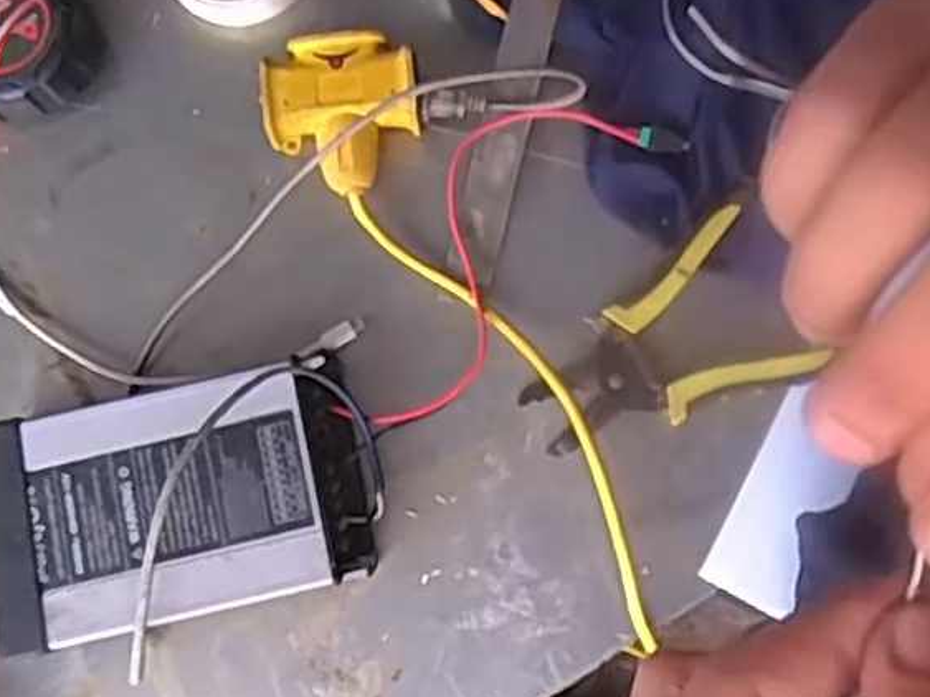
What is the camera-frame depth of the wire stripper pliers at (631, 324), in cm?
54.8
